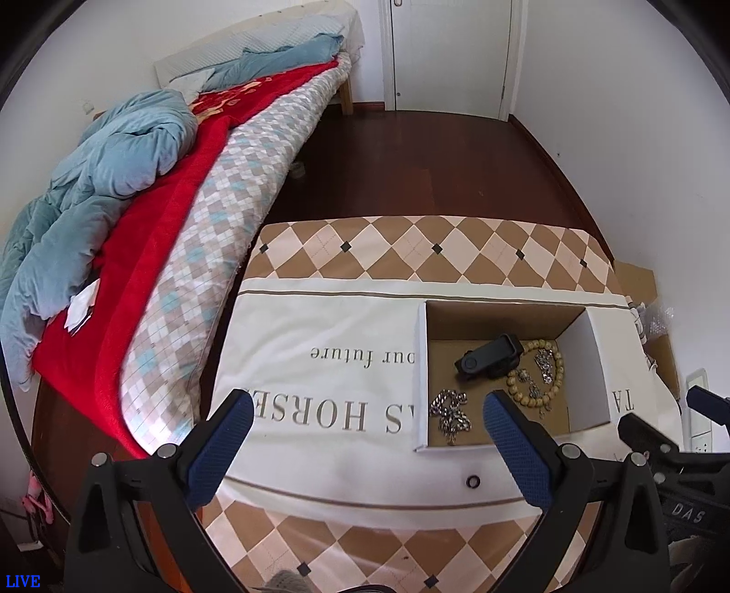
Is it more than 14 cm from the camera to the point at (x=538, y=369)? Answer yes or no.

yes

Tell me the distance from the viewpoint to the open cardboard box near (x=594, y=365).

approximately 20.0 cm

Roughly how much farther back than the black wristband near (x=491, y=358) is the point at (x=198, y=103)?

approximately 80.7 cm

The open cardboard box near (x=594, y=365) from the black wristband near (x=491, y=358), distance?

approximately 11.3 cm

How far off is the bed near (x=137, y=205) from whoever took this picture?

approximately 43.0 cm

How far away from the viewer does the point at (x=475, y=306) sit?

approximately 23.6 cm

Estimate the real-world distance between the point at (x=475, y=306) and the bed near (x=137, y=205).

approximately 67.2 cm

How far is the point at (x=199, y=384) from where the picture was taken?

approximately 35.0 cm

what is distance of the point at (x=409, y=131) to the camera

approximately 146.5 cm

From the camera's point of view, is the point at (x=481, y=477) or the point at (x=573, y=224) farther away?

the point at (x=573, y=224)

